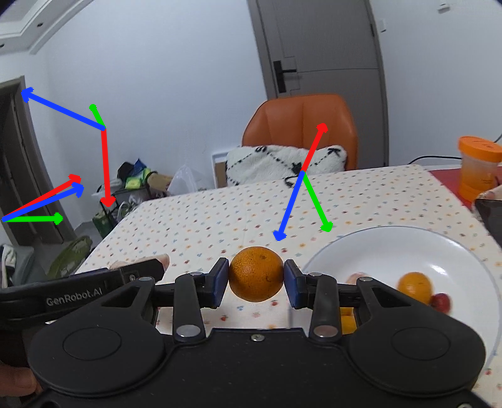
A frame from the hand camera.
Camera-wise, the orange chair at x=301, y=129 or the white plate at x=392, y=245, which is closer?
white plate
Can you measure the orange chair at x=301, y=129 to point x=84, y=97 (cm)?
197.7
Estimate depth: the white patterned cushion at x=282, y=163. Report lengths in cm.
83.2
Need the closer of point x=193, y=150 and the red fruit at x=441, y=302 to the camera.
red fruit at x=441, y=302
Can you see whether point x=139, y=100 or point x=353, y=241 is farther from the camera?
point x=139, y=100
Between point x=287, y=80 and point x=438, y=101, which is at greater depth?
point x=287, y=80
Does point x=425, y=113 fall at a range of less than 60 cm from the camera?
no
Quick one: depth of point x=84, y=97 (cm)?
152.2
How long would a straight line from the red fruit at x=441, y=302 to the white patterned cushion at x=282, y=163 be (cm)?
72.9
